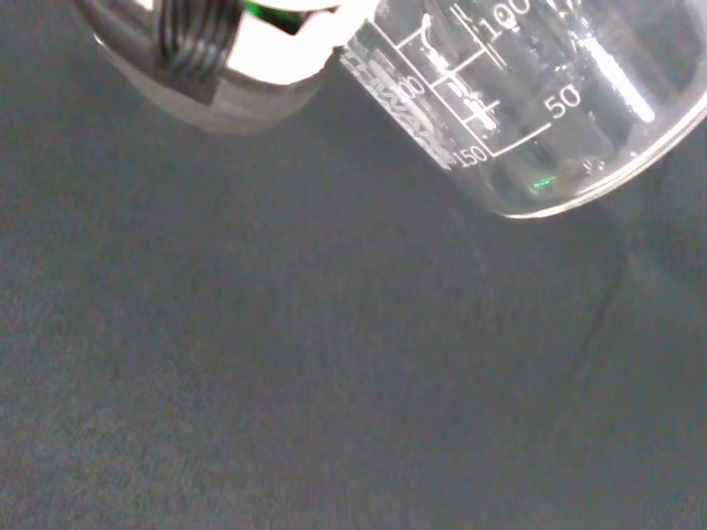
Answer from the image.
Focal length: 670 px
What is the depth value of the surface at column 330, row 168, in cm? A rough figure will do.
28

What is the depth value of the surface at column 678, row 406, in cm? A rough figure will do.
39

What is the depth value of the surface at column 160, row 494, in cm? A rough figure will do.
25

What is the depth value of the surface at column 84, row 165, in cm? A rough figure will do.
24

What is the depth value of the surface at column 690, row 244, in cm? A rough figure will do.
39

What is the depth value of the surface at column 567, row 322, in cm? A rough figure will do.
35

